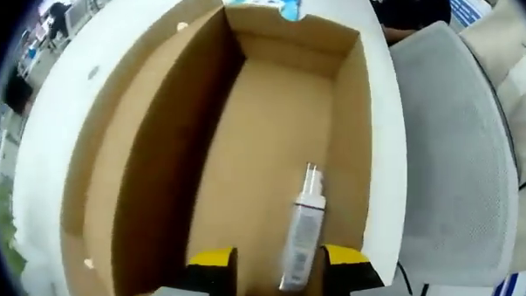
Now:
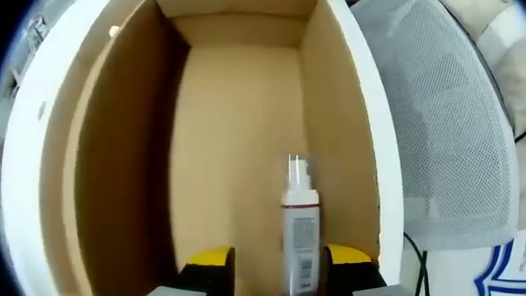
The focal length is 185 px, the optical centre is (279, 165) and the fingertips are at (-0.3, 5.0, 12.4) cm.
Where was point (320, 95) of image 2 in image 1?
[343, 121]
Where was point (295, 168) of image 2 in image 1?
[311, 177]
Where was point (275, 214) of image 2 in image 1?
[286, 213]
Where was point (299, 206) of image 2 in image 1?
[308, 207]
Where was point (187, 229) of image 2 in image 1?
[208, 216]
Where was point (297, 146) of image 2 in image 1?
[317, 160]
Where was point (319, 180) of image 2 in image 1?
[328, 189]
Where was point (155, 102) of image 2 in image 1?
[209, 98]
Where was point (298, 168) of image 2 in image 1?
[314, 176]
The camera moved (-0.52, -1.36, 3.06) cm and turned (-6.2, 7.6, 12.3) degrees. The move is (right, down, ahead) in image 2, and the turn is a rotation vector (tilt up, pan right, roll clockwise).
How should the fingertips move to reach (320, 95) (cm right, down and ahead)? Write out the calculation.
Same point in image 1: (343, 121)
Lens distortion: small
Corrected for the turn = (343, 121) rotated by (6.2, -7.6, -12.3) degrees = (306, 91)
Disparity in x = 306 - 320 = -14 px
Pixels from centre = 306 - 279 = 27 px
Depth = (focal length * move right - pixels from centre * move ahead) / disparity = (185 * (-0.52) - 27 * 3.06) / (-14) = (-96.2 - 82.62) / (-14) = -178.82 / (-14) = 12.8 cm
Right of the camera ≈ 3.0 cm
Down from the camera ≈ -5.2 cm
From the fingertips = (right, down, depth) - fingertips = (3.0, -5.2, 12.8) - (-0.3, 5.0, 12.4) = (3.3, -10.2, 0.4) cm
Would closing now pinch that exact spot? no
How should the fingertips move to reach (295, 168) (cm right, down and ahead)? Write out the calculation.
Same point in image 1: (311, 177)
Lens distortion: small
Corrected for the turn = (311, 177) rotated by (6.2, -7.6, -12.3) degrees = (286, 153)
Disparity in y = 153 - 168 = -15 px
Pixels from centre = 153 - 165 = -12 px
Depth = (focal length * move down - pixels from centre * move ahead) / disparity = (185 * (-1.36) - (-12) * 3.06) / (-15) = (-251.6 - (-36.72)) / (-15) = -214.88 / (-15) = 14.3 cm
Right of the camera = (x - centre x) * depth / focal length = (295 - 279) * 14.3 / 185 = 1.2 cm
Down from the camera = (y - centre y) * depth / focal length = (168 - 165) * 14.3 / 185 = 0.2 cm
From the fingertips = (right, down, depth) - fingertips = (1.2, 0.2, 14.3) - (-0.3, 5.0, 12.4) = (1.5, -4.8, 1.9) cm
Would closing now pinch that exact spot? no
